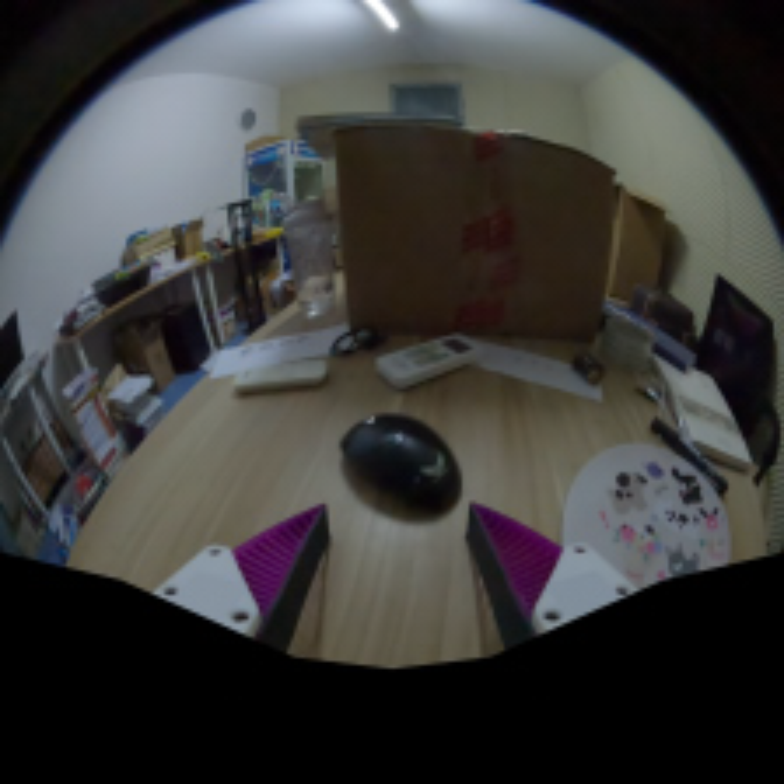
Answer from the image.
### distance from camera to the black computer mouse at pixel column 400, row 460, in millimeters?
215 millimeters

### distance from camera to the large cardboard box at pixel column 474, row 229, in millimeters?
356 millimeters

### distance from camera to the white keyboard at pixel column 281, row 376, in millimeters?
349 millimeters

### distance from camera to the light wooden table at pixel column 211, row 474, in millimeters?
236 millimeters

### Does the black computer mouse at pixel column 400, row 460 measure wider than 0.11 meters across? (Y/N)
N

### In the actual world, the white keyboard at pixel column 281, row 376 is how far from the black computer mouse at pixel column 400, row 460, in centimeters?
20.3 centimeters

